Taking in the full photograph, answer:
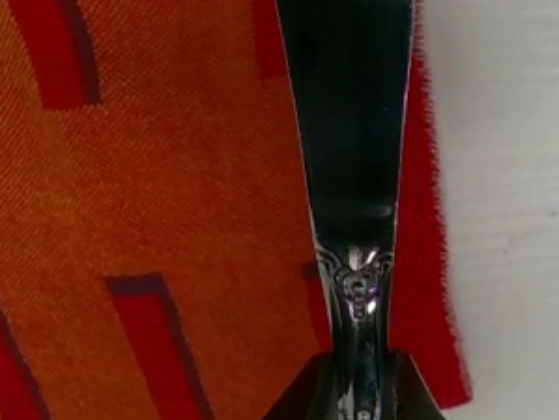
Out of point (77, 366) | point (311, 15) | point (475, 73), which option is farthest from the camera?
point (77, 366)

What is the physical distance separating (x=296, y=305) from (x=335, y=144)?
100 millimetres

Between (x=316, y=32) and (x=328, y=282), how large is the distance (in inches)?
1.71

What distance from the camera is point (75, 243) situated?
0.700ft

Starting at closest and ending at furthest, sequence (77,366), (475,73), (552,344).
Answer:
(475,73), (552,344), (77,366)

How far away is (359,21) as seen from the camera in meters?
0.106

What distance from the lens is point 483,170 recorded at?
18.7 cm

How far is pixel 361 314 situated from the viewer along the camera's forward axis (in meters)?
0.131

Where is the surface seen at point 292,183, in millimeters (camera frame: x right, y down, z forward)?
(4, -6, 192)

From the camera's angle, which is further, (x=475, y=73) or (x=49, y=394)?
(x=49, y=394)

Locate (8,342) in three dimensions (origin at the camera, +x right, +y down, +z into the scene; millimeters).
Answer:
(-82, 41, 237)

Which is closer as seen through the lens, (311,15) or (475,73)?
(311,15)

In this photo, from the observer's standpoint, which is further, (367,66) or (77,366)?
(77,366)

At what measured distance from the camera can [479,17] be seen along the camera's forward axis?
172 mm

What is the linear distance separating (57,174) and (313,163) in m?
0.107

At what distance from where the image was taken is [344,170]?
0.388 ft

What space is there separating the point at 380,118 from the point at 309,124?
1.1cm

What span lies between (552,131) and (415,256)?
4.8 centimetres

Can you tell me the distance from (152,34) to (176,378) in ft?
0.341

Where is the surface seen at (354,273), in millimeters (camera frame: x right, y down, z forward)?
(13, 11, 127)

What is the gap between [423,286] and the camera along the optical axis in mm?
198

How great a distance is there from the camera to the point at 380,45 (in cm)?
10.8

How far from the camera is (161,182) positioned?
0.656 ft
